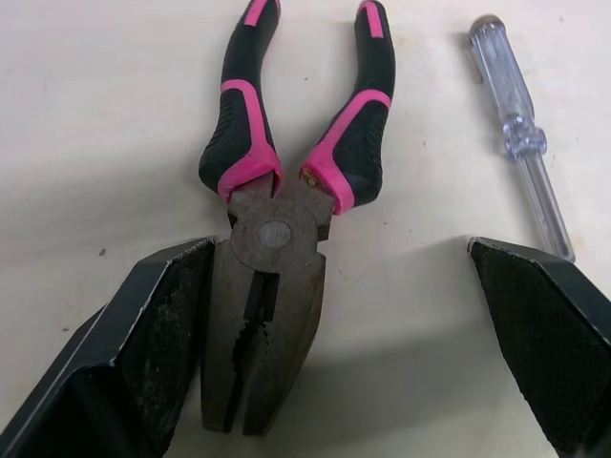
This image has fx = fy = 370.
[INFO] the rubbery handles near (x=244, y=124) range from camera: 10 cm
[INFO] the rubbery handles near (x=244, y=124) to the pliers near (x=271, y=285) dist: 5 cm
[INFO] farther from viewpoint the surface at (x=389, y=149) vs the surface at (x=105, y=276): The surface at (x=389, y=149)
[INFO] direct distance the surface at (x=601, y=342)–the surface at (x=210, y=377): 7 cm
[INFO] depth reading for the pliers near (x=271, y=285): 8 cm
